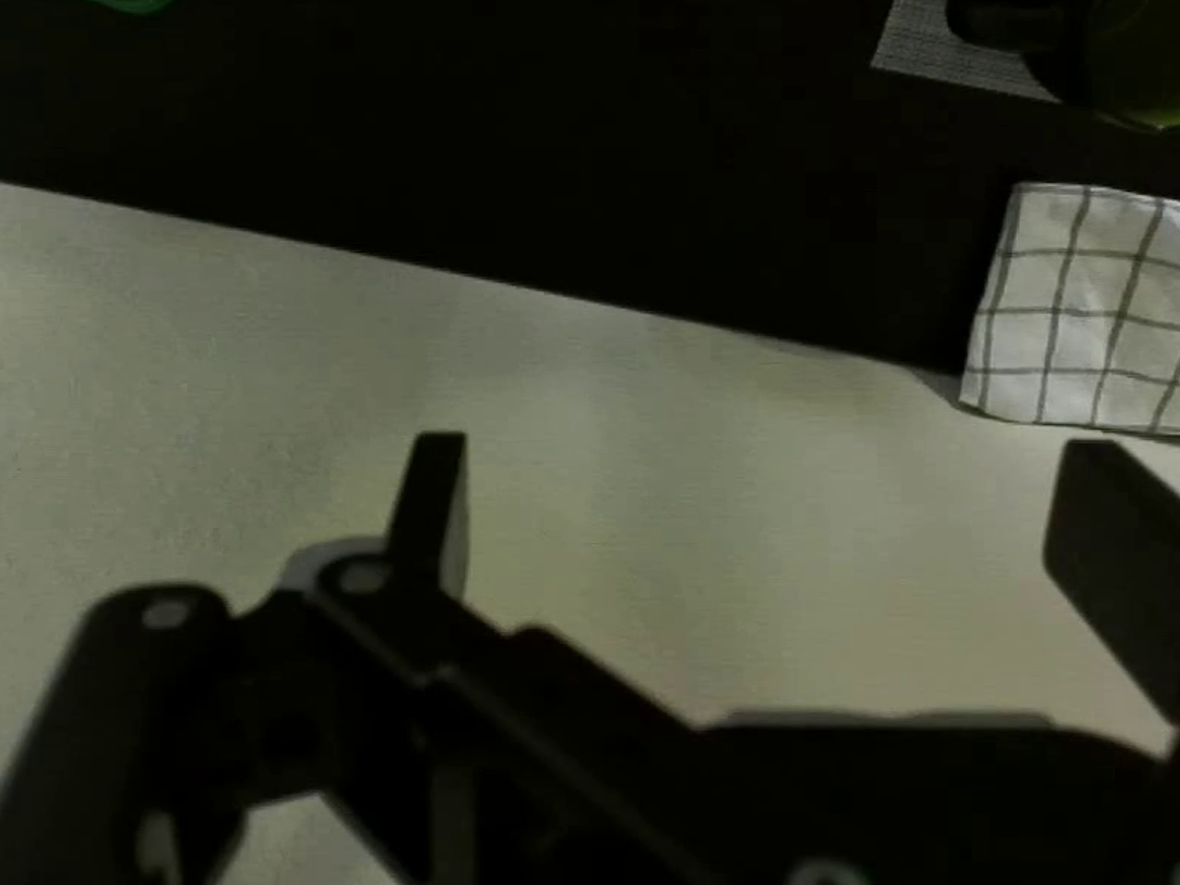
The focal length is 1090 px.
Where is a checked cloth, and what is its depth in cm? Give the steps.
Pixel: (1161, 313)
Opposite edges: (1149, 434), (1174, 200)
Span in pixels = sqrt((1174 - 1149)^2 + (434 - 200)^2) = 235 px
Real span: about 14.4 cm
Distance = focal length * real span / span in pixels = 1090 * 14.4 / 235 = 66.8 cm
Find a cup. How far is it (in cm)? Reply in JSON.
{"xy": [1168, 24], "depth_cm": 48.2}
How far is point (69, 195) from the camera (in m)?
0.629
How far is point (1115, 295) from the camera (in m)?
0.624
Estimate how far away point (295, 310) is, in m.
0.582
